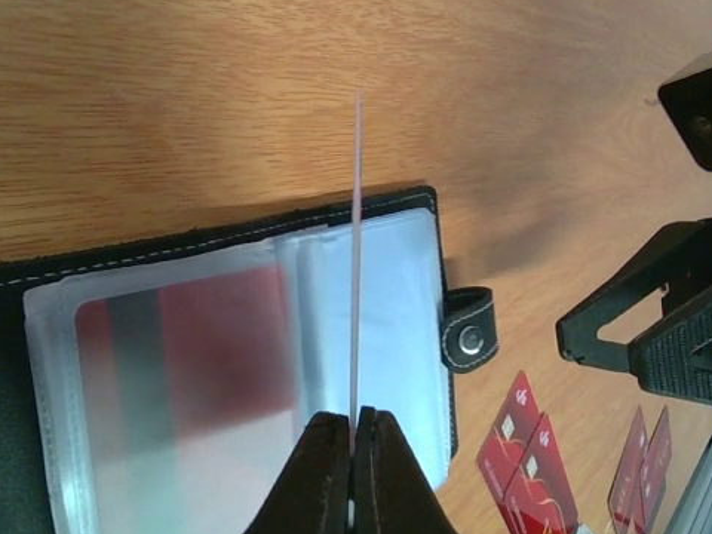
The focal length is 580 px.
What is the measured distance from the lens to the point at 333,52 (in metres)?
0.17

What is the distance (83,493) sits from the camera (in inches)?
4.41

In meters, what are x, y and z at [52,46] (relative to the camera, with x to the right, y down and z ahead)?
(-0.060, -0.043, 0.111)

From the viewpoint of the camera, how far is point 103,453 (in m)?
0.11

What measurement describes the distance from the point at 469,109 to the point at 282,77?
0.331 feet

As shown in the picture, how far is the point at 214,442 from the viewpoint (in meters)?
0.13

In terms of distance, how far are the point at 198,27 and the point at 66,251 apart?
2.41 inches

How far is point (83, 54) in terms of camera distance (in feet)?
0.38

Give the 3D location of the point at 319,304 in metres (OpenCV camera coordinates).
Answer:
(-0.010, 0.010, 0.156)

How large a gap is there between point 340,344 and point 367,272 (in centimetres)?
2.3

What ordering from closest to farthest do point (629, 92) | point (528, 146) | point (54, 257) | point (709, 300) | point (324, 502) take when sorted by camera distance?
point (324, 502) → point (54, 257) → point (709, 300) → point (528, 146) → point (629, 92)

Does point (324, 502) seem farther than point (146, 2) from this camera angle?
No

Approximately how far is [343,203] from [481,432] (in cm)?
13.2

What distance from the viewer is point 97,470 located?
113 millimetres

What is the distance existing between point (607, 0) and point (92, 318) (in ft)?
1.18

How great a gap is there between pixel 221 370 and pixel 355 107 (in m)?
0.09

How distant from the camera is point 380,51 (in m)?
0.19

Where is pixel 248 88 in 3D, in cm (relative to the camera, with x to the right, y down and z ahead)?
(-2.8, -4.6, 14.8)

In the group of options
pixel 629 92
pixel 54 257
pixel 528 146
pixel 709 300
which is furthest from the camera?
pixel 629 92

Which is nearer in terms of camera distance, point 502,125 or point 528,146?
point 502,125

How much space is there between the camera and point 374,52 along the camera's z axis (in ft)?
0.61

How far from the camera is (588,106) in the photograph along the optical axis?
331mm
